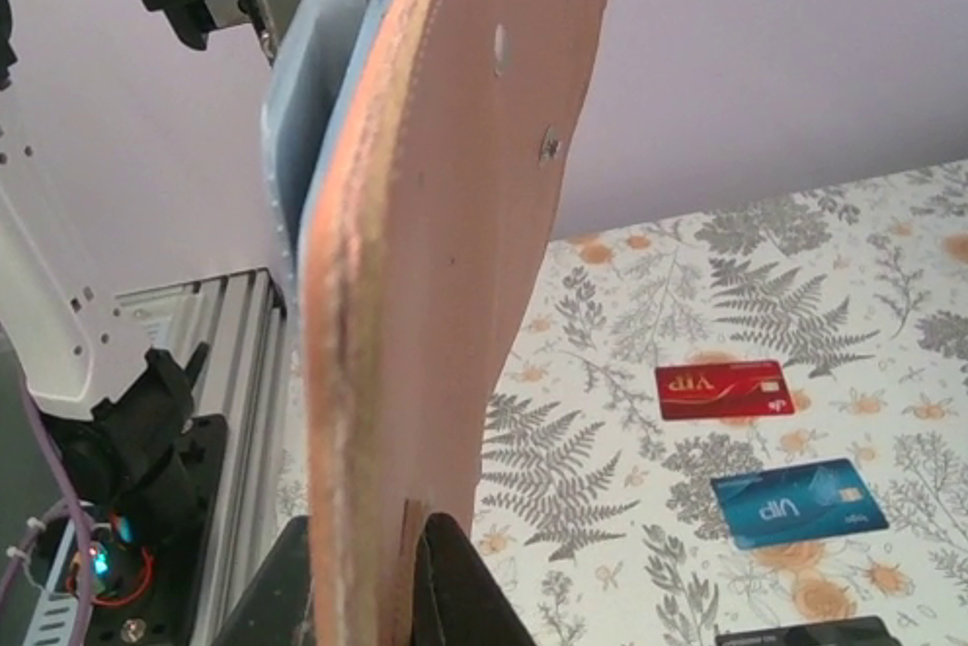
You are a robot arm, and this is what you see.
Input: If you slide a sheet of paper down over the printed photo from its top edge, which of the red card near column 711, row 391 or the blue card near column 808, row 502 gets hidden first?
Output: The red card.
Input: If someone viewed this photo upside down, would the blue card near column 808, row 502 look lower than the red card near column 711, row 391 to them?
Output: No.
